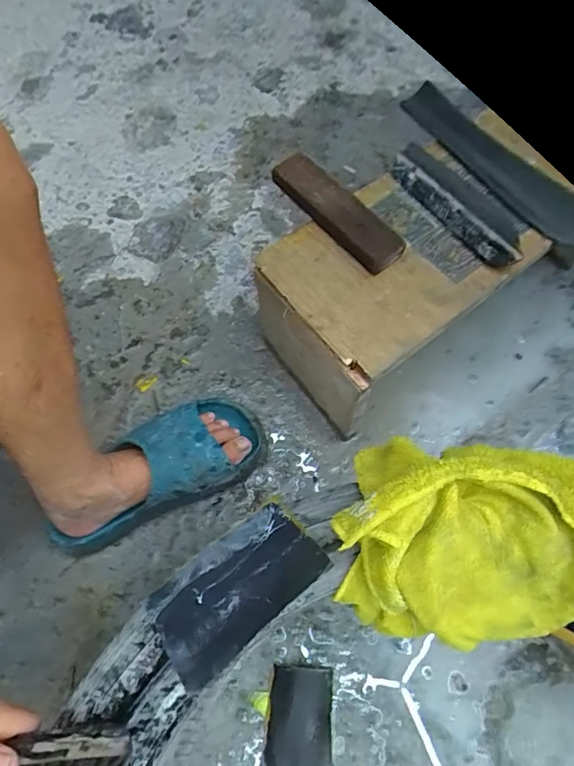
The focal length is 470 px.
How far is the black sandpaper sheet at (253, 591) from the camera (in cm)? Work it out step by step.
Edges: (170, 663), (304, 532)
True size ~ 12.4 cm
Size in the image = sqrt((304 - 170)**2 + (663 - 532)**2) = 187 px
Depth = focal length * true size / size in the image = 470 * 12.4 / 187 = 31.2 cm
